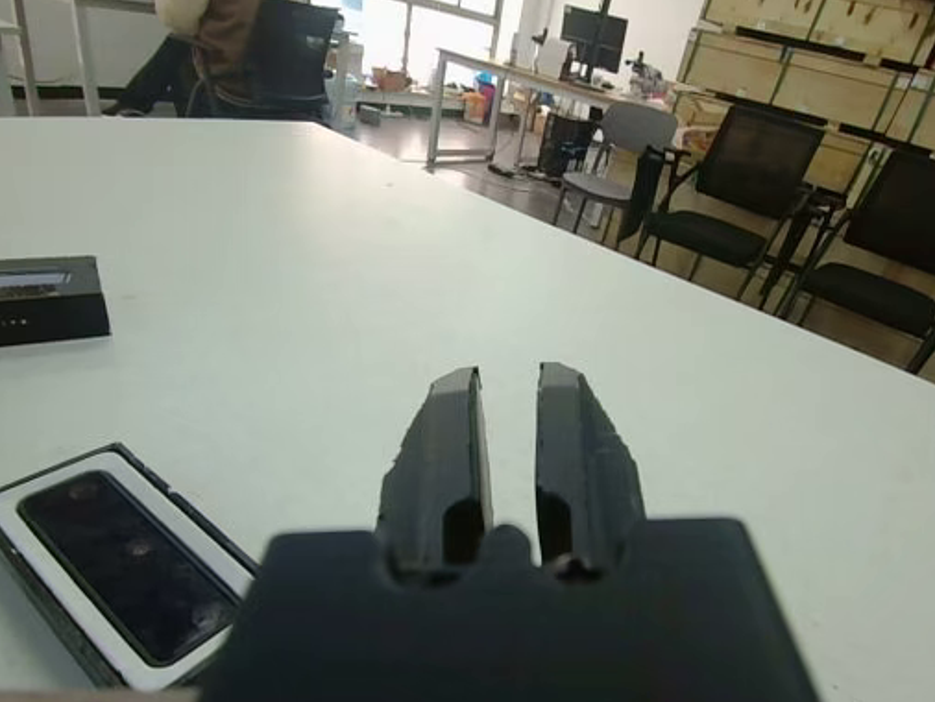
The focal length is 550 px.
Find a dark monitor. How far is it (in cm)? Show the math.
Pixel: (579, 30)
Endpoints: (561, 32), (623, 46)
Span in the image = sqrt((623 - 561)**2 + (46 - 32)**2) = 64 px
True span ~ 49.0 cm
Depth = focal length * true span / span in the image = 550 * 49.0 / 64 = 421.1 cm
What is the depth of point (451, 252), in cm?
54.3
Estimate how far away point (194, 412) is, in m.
0.27
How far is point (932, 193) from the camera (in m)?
2.21
